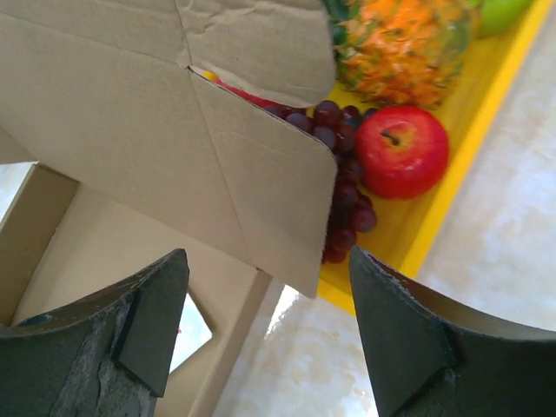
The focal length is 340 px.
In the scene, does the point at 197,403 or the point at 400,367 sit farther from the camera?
the point at 197,403

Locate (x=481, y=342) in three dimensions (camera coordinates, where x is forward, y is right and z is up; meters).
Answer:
(0.057, 0.035, -0.022)

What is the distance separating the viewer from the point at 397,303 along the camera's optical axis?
0.094 meters

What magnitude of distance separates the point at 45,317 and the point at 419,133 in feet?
0.821

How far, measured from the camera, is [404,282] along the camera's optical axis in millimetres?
106

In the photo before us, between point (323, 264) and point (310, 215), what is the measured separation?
147 millimetres

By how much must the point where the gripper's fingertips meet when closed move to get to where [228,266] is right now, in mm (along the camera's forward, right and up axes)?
(190, -45, -34)

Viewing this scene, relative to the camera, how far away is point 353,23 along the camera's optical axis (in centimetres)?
26.5

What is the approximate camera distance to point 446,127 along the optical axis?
0.302 meters

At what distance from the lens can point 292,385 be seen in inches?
11.80

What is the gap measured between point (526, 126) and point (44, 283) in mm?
520

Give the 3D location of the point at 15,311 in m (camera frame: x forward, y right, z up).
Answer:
(0.380, -0.296, -0.113)

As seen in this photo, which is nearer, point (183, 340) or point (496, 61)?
point (496, 61)

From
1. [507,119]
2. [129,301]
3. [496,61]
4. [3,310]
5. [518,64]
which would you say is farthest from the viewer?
[3,310]

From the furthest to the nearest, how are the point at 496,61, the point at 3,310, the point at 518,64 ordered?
the point at 3,310, the point at 496,61, the point at 518,64

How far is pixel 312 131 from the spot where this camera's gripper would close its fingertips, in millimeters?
122

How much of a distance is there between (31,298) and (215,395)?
24.8 cm

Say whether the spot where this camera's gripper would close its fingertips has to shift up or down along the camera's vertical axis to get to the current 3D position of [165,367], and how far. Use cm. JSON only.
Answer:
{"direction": "down", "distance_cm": 3.4}

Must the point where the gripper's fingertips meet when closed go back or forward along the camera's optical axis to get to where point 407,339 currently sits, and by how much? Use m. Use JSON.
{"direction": "back", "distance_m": 0.063}

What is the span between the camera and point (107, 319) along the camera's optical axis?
77mm

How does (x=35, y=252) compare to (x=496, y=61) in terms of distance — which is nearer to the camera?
(x=496, y=61)

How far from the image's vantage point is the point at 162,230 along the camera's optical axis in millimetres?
364

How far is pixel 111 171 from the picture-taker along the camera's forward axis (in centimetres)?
25.7

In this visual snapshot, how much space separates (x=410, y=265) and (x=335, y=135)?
0.351 ft

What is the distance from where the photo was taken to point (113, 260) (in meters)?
0.368

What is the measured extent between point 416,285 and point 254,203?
0.097 m

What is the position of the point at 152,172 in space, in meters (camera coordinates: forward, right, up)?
(0.217, -0.080, 0.025)
